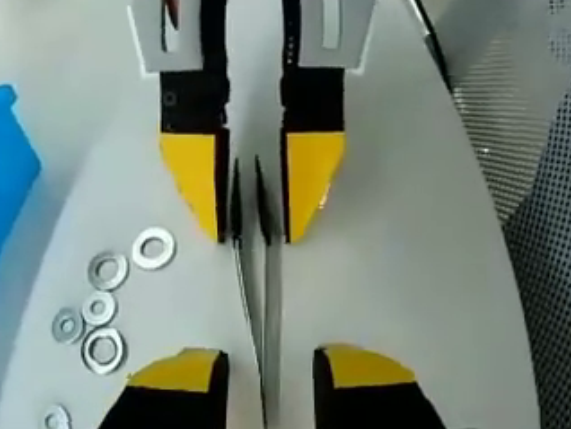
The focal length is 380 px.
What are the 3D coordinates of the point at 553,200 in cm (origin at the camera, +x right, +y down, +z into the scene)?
(14.4, -0.4, 16.7)

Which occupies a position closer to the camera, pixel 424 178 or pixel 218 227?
pixel 218 227

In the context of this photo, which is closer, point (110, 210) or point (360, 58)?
point (360, 58)

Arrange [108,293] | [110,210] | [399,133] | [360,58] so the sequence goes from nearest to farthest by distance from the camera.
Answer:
[360,58], [108,293], [110,210], [399,133]

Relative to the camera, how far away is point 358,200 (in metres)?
0.17

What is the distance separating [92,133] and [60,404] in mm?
153

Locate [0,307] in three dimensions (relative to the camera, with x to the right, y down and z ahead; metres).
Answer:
(-0.130, 0.047, 0.136)

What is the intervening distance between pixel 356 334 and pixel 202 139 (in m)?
0.09

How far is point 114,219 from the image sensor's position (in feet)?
0.54

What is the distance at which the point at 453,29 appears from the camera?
0.25 metres

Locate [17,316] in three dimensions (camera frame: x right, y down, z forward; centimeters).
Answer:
(-11.8, 4.9, 13.5)

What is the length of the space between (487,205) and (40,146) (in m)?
0.25

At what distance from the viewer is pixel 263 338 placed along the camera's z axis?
0.442ft

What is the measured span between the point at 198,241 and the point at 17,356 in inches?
3.86

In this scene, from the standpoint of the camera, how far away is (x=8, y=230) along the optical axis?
159 millimetres

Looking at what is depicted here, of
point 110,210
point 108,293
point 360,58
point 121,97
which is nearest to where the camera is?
point 360,58

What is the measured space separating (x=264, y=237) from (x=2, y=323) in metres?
0.13

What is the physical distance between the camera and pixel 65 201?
6.76 inches

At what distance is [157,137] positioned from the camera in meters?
0.20

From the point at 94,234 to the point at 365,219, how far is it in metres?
0.12

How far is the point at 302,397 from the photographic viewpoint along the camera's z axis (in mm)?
122

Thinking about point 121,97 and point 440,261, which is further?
point 121,97

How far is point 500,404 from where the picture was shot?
114 millimetres
